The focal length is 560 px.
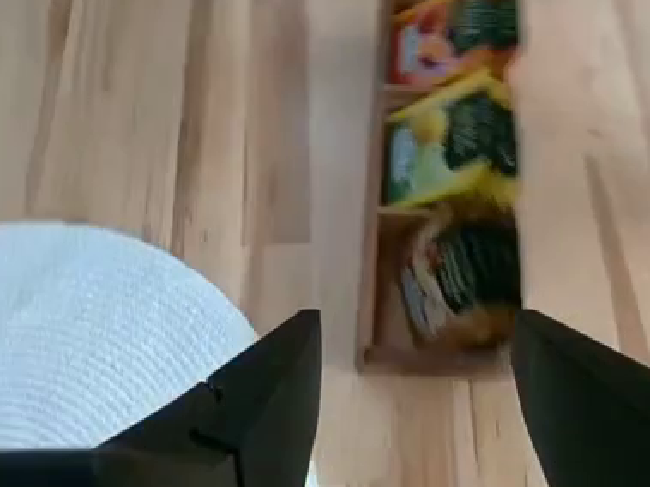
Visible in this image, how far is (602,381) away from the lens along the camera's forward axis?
7.0 cm

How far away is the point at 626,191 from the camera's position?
0.335 m

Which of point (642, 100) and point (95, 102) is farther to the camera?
point (95, 102)

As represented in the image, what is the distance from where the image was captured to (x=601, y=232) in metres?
0.328

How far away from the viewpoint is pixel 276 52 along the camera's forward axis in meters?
0.394

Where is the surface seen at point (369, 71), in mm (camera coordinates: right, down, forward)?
(32, -120, 382)

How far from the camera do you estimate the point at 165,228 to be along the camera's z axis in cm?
35.8

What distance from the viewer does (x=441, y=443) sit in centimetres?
30.1

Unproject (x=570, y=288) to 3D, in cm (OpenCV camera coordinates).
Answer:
(14.7, 2.7, 32.0)

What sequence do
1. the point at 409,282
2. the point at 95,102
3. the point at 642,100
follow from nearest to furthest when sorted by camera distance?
the point at 409,282 → the point at 642,100 → the point at 95,102

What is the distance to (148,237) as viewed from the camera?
35.8 centimetres

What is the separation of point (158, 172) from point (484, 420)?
25.4 centimetres

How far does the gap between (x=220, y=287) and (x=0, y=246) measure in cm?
14.3

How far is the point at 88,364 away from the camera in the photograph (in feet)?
1.094

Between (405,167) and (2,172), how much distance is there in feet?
0.876

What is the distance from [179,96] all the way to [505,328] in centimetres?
26.8

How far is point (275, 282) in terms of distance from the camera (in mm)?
340

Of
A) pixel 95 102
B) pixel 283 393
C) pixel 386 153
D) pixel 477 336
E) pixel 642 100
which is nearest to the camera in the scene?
pixel 283 393

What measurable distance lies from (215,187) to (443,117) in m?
0.154

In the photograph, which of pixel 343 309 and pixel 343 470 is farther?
pixel 343 309

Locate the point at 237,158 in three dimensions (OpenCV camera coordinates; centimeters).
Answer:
(-5.6, -5.6, 37.0)

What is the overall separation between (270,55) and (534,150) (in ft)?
0.635
